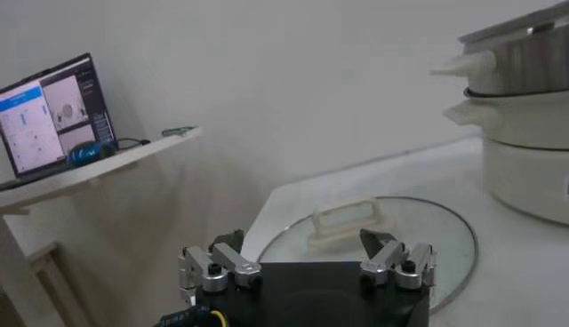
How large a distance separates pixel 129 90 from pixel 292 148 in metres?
0.473

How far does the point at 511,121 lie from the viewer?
0.310 metres

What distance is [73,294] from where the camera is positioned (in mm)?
1058

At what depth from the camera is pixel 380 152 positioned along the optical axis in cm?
71.5

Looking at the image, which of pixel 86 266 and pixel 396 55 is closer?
pixel 396 55

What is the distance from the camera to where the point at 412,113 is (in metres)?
0.676

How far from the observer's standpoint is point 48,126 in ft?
2.479

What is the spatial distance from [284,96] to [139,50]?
40.0 centimetres

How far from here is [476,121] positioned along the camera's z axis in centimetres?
33.6

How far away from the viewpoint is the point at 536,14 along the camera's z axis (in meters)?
0.257

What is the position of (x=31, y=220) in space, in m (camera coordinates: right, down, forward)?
(-0.888, 0.189, 1.003)

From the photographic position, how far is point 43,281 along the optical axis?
98.3cm

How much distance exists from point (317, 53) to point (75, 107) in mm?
620

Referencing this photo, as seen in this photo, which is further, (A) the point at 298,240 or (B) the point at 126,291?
(B) the point at 126,291

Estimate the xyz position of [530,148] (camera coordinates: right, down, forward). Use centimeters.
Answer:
(25.9, -1.9, 30.8)

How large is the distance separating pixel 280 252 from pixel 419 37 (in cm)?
53.7

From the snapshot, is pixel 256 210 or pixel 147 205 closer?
pixel 256 210

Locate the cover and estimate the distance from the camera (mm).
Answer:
(418, 227), 395 mm
